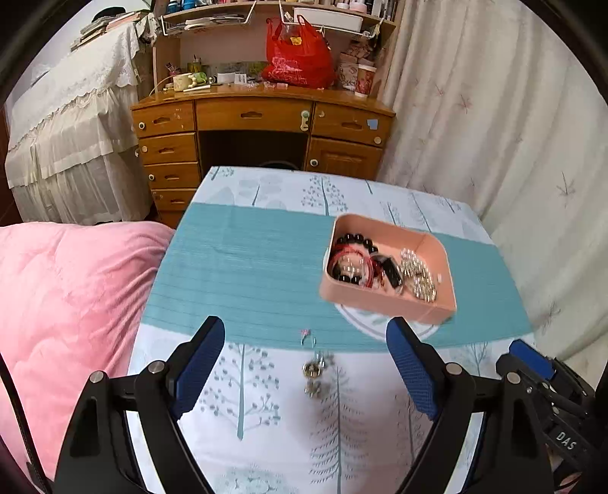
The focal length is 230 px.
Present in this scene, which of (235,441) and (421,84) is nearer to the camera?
(235,441)

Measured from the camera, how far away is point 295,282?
0.301 metres

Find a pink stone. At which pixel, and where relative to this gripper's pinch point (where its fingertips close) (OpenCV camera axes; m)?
(307, 336), offset (0.005, 0.055, 0.126)

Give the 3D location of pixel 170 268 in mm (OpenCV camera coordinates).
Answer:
(-184, 14, 290)

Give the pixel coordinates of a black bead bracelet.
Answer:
(353, 240)

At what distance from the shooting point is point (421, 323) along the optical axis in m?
0.280

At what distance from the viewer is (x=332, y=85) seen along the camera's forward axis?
101.4cm

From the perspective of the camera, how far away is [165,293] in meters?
0.265

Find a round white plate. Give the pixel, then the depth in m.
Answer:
(361, 323), 0.274 m

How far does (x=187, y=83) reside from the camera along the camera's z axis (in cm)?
74.2

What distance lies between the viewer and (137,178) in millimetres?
990

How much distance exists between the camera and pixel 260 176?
44.9 cm

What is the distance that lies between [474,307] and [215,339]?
387 mm

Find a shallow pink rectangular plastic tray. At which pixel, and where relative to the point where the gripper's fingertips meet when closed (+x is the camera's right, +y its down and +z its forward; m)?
(384, 300), offset (0.096, 0.015, 0.129)

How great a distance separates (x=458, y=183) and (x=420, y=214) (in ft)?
1.029

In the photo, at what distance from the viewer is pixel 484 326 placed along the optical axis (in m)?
0.282

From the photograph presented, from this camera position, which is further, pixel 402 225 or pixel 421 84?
pixel 421 84

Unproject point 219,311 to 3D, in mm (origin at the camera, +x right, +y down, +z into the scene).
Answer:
(-99, 64, 262)

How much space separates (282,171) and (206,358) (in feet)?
1.449

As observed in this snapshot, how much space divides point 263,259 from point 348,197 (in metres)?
0.220

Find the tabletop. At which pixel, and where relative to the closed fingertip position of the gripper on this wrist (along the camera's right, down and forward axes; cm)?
(247, 274), offset (-7.2, -1.3, 17.1)

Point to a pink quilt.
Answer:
[65,304]
